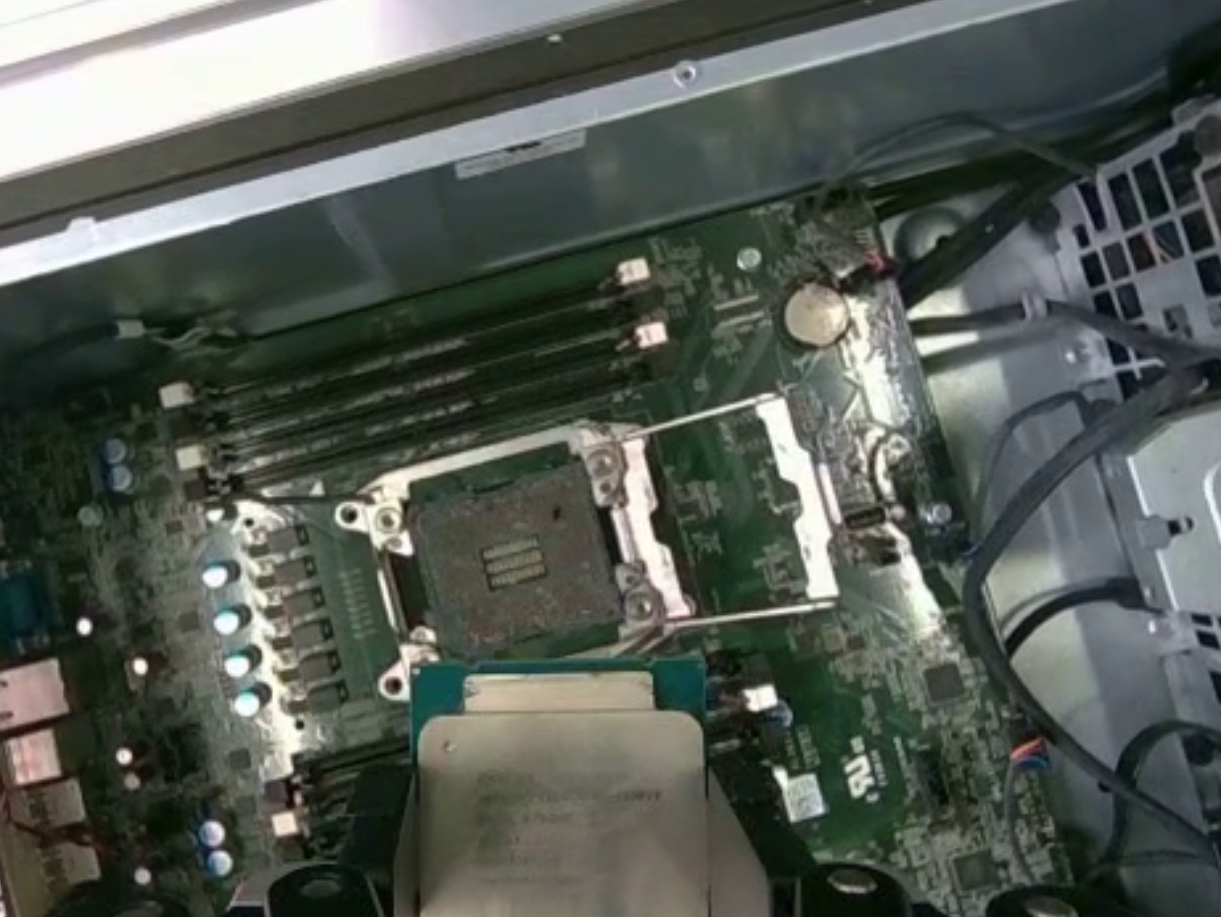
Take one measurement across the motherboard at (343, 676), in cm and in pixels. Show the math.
Actual span ≈ 29.7 cm
Edge pixels: (4, 751), (962, 541)
Span in pixels = √((962 - 4)² + (751 - 541)²) = 981 px
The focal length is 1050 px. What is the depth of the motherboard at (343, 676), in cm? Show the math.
Depth = focal length × actual span / span in pixels = 1050 × 29.7 / 981 = 31.8 cm
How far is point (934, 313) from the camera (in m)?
0.355
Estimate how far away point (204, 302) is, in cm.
30.1
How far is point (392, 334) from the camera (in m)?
0.339
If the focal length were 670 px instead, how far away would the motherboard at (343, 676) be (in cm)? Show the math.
Depth = focal length × actual span / span in pixels = 670 × 29.7 / 981 = 20.3 cm
